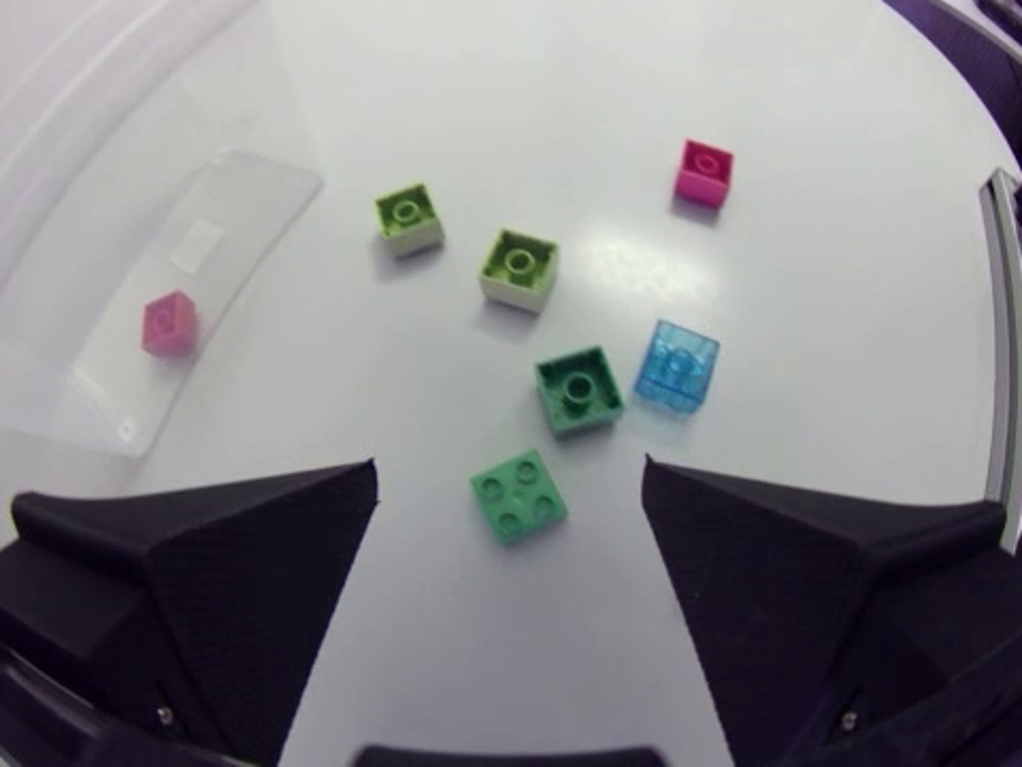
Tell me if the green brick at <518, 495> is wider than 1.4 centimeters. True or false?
true

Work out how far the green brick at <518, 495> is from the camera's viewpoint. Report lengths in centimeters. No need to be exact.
approximately 19 centimeters

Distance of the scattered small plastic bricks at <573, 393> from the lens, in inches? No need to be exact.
approximately 9 inches

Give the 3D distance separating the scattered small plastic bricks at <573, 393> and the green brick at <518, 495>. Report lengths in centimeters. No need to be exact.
approximately 5 centimeters

